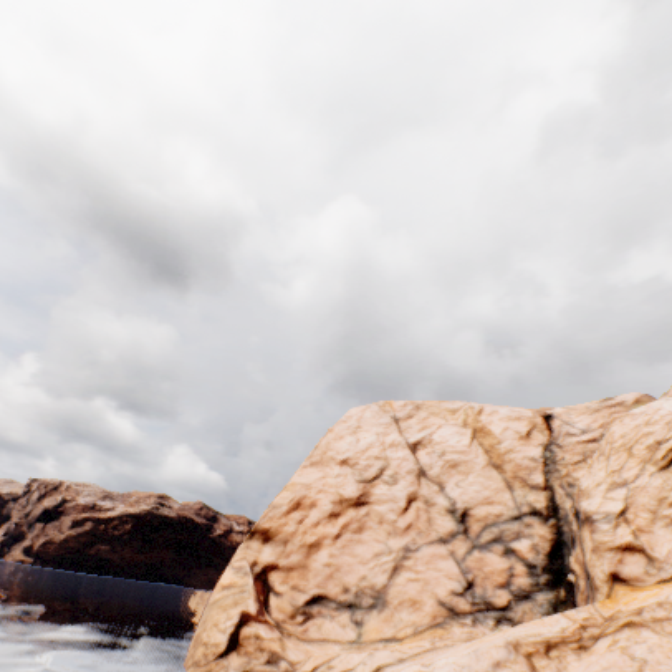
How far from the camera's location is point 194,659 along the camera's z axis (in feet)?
113

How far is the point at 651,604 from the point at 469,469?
83.0 feet

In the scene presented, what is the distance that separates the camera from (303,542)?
47901mm

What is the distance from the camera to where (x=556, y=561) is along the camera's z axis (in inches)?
1644

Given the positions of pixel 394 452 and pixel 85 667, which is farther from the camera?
pixel 394 452

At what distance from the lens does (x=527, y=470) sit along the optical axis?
47.4 m

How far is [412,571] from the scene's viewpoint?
4392 centimetres

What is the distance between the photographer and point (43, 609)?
46998mm

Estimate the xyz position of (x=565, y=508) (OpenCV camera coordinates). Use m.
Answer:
(18.52, 14.55, 43.54)

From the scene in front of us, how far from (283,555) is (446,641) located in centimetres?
1643

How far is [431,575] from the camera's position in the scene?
142ft

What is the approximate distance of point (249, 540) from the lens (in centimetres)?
4777

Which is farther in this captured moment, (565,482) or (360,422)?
(360,422)

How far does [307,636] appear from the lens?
40.7 metres

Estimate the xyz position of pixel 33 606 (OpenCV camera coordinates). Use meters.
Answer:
(-30.69, 27.61, 47.64)

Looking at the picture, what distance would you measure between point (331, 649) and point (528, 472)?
898 inches

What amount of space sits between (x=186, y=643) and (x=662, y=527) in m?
37.9

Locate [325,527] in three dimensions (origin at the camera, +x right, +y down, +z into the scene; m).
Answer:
(-1.14, 18.80, 49.06)

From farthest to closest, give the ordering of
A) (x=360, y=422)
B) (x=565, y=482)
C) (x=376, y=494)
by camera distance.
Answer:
(x=360, y=422)
(x=376, y=494)
(x=565, y=482)

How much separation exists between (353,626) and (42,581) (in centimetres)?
4951

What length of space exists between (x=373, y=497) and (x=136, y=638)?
83.0 feet

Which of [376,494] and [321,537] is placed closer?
[321,537]

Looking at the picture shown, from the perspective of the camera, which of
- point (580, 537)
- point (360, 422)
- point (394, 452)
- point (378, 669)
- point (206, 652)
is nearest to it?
point (378, 669)
